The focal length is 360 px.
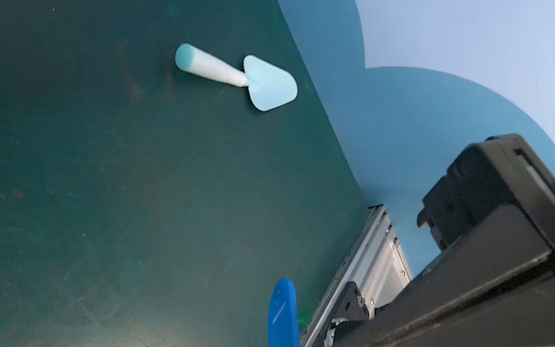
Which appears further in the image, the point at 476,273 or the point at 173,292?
the point at 173,292

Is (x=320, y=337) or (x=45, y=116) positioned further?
(x=320, y=337)

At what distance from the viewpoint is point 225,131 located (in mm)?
441

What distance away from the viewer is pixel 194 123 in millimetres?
410

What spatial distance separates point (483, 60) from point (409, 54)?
0.367 feet

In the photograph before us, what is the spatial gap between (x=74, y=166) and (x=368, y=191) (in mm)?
540

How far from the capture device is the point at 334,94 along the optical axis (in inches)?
26.51

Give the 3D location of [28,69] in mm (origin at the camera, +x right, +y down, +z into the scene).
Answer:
(-190, -75, 302)

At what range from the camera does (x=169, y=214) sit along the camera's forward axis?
35.7cm

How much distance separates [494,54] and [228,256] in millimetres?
474

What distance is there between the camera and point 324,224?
0.550 m

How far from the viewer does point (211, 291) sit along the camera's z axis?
37.1cm

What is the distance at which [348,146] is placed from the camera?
2.299 ft

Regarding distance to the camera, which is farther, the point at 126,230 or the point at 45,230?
the point at 126,230

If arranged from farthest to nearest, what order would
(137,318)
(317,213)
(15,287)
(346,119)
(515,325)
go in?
(346,119) → (317,213) → (137,318) → (15,287) → (515,325)

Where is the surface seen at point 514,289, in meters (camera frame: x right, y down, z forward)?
(0.072, 0.033, 0.102)

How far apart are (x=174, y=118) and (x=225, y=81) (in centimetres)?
9.3

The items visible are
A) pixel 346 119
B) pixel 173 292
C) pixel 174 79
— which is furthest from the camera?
pixel 346 119

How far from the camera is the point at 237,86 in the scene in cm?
47.7

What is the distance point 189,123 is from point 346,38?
1.150ft

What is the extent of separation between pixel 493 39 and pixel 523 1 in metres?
0.057

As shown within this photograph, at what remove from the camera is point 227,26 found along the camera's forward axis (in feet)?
1.611

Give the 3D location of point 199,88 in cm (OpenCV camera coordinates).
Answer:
(-8.7, -8.9, 42.7)
